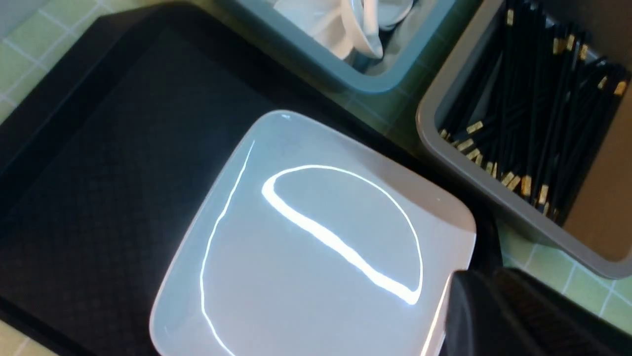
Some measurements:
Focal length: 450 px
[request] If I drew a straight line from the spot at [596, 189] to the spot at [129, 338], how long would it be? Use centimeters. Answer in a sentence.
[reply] The direct distance between the spot at [596, 189] and the spot at [129, 338] works out to 45.0 centimeters.
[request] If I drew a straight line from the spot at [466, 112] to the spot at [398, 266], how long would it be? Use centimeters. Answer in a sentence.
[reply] The direct distance between the spot at [466, 112] and the spot at [398, 266] works out to 17.0 centimeters.
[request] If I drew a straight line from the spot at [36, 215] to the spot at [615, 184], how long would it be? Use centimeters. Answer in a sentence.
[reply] The direct distance between the spot at [36, 215] and the spot at [615, 184] works out to 51.5 centimeters.
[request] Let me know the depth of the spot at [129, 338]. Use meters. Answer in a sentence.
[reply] From where the picture was taken, the spot at [129, 338] is about 0.354 meters away.
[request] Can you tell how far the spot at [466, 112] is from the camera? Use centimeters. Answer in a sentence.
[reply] From the viewpoint of this photo, the spot at [466, 112] is 44.8 centimeters away.
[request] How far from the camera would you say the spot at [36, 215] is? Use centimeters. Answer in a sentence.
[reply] Looking through the camera, the spot at [36, 215] is about 36.0 centimeters away.
